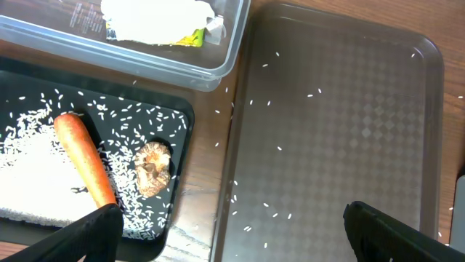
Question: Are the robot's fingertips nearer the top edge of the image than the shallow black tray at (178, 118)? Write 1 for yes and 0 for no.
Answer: 0

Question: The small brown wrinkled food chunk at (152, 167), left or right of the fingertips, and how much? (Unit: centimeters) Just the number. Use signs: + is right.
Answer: -9.7

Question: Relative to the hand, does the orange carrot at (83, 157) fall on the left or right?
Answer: left

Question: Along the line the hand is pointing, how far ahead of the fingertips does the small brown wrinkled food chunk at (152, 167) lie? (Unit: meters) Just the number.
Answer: 0.160

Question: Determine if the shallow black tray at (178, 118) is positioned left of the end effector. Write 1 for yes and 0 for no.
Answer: 1

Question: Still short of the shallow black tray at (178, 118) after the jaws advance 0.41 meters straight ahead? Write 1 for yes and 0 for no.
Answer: 0

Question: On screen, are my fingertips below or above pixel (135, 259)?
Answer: above

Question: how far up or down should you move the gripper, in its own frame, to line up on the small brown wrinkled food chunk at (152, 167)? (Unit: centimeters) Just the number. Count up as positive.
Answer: -8.9

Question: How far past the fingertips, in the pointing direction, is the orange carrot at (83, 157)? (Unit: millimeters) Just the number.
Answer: 154

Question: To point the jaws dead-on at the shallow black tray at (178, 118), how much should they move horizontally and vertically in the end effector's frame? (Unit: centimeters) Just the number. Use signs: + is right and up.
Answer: [-7.2, -4.8]

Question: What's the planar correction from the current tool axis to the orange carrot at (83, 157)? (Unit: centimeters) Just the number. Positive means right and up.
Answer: [-17.1, -7.2]

